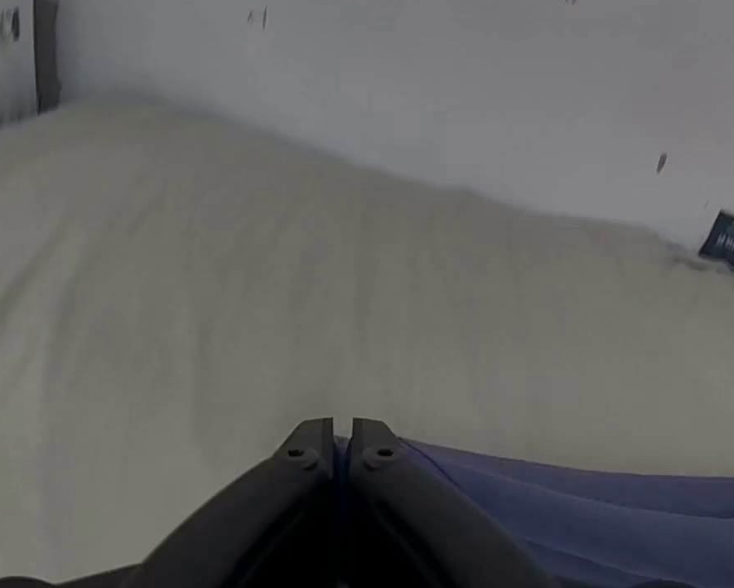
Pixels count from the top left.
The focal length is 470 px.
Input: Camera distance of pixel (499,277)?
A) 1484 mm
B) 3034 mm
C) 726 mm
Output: C
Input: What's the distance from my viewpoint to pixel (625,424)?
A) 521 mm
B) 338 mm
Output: A
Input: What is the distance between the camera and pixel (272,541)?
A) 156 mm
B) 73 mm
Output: B
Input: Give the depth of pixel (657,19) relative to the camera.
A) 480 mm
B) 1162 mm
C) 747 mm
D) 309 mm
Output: C
